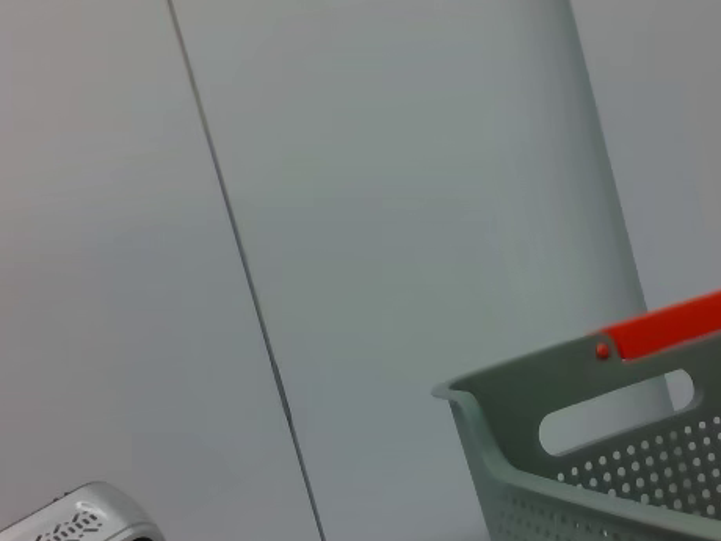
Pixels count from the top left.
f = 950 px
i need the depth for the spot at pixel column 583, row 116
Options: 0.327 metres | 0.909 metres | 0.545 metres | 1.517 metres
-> 0.909 metres
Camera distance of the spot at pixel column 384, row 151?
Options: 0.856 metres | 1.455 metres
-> 0.856 metres
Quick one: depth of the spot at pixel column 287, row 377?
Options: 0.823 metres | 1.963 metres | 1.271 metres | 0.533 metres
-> 0.823 metres
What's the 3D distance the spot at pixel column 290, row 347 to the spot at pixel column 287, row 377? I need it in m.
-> 0.026 metres
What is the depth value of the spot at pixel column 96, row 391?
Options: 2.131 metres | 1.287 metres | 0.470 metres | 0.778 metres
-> 0.778 metres
